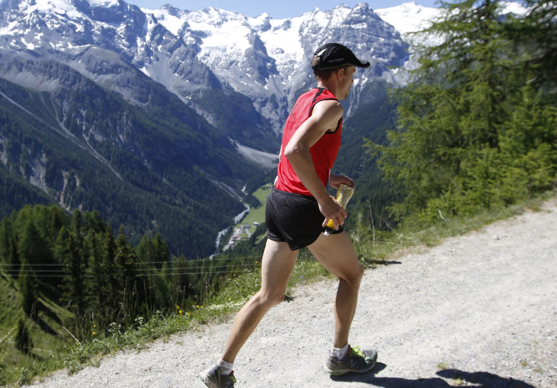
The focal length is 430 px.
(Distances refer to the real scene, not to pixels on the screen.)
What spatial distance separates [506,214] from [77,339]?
27.8ft

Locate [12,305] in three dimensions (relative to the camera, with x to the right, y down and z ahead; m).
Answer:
(-32.79, 13.85, 48.96)

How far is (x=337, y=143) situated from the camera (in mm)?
3941

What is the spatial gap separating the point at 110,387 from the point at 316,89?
12.4 feet

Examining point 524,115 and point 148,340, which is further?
point 524,115

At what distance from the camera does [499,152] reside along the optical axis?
14.0m

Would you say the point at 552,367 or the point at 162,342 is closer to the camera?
the point at 552,367

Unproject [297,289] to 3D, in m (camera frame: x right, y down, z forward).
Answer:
(0.21, 1.49, 7.24)

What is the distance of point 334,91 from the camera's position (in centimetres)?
390

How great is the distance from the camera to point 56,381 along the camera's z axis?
4.75 metres

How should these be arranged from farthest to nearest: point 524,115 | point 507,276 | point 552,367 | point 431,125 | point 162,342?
point 431,125 > point 524,115 > point 507,276 > point 162,342 > point 552,367

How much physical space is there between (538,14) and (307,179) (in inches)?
614

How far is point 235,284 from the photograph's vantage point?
7732 mm

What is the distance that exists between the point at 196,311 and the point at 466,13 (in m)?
15.5

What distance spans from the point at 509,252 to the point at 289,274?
5.37 metres

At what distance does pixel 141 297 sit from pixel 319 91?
4849 millimetres

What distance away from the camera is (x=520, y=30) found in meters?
15.9

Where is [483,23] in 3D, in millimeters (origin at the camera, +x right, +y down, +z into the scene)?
(6865, -6048, 16418)

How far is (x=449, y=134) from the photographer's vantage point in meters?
17.9

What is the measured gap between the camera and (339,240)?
4.12 meters

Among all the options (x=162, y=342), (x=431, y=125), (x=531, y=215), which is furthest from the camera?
(x=431, y=125)

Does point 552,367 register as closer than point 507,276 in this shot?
Yes

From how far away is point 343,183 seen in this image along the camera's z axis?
4.44 m
